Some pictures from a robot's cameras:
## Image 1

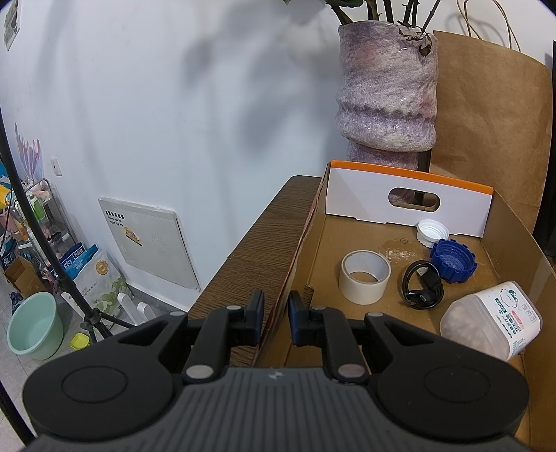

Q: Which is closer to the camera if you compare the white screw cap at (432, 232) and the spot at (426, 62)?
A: The spot at (426, 62).
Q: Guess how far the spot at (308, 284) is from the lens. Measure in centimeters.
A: Depth: 24.3 centimeters.
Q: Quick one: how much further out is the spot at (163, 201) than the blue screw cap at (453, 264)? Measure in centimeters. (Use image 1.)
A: 46.1 centimeters.
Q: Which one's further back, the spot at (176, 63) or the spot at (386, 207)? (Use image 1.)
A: That's the spot at (176, 63).
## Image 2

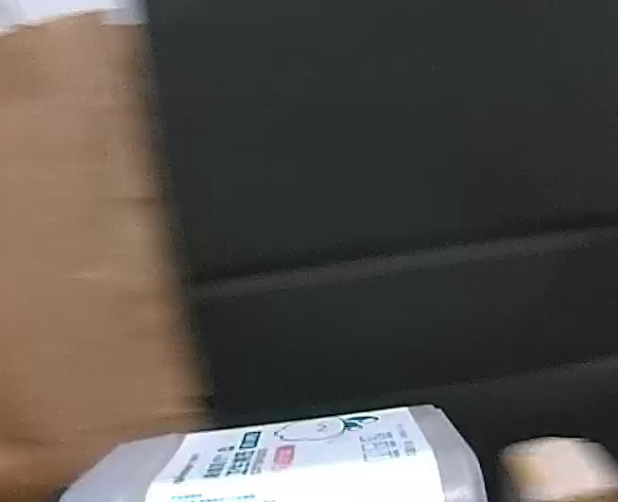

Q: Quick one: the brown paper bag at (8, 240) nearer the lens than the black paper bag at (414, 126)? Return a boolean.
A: False
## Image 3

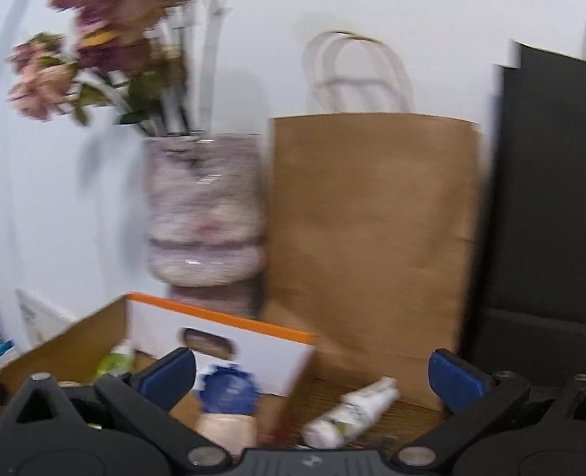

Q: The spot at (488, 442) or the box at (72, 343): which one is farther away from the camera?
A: The box at (72, 343) lies farther out.
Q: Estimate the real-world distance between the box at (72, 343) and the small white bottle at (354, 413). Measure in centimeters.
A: About 28.4 centimeters, straight-line.
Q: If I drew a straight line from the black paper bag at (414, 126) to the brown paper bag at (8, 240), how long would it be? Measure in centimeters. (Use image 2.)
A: approx 21.6 centimeters
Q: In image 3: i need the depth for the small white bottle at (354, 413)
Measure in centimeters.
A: That's 27.3 centimeters.
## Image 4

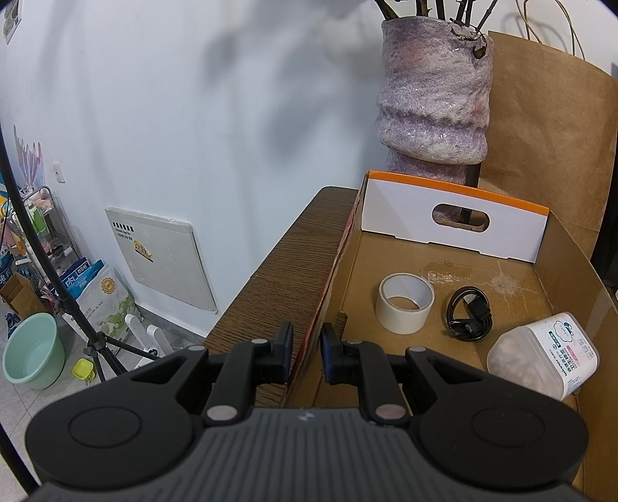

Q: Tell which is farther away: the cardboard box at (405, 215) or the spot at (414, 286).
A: Probably the cardboard box at (405, 215).
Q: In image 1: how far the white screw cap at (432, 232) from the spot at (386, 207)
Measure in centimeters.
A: They're about 6.7 centimeters apart.
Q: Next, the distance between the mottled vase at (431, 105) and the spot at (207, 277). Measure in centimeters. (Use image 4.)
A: That's roughly 71.8 centimeters.
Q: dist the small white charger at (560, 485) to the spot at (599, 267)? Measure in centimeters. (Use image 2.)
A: Somewhere around 10.4 centimeters.
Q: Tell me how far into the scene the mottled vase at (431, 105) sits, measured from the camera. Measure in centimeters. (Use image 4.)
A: Maybe 23.2 centimeters.
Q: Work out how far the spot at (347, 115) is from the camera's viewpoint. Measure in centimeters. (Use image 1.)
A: I'd say 28.7 centimeters.
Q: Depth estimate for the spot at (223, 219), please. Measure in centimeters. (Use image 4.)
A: Estimated at 62.7 centimeters.
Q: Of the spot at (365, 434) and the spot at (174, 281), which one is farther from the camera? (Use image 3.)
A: Looks like the spot at (174, 281).
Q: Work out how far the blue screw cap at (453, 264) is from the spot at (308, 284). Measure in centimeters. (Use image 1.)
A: roughly 15.7 centimeters
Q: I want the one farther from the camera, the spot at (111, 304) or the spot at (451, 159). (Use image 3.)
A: The spot at (111, 304) is farther.
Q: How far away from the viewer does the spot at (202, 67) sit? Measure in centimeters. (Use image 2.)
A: The depth is 29.5 centimeters.
